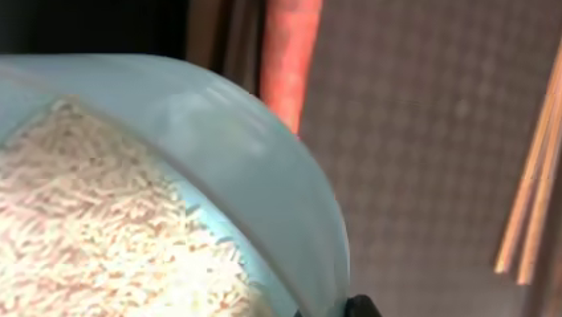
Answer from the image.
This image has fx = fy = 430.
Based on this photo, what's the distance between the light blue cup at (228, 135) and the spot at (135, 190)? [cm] About 4.2cm apart.
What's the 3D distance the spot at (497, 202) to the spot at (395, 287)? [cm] It comes to 11.0cm.
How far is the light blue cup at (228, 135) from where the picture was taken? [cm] Somewhere near 9.0cm.
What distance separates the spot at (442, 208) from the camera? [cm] The camera is 30.1cm from the spot at (442, 208).
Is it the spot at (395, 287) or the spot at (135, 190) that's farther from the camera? The spot at (395, 287) sits farther back.
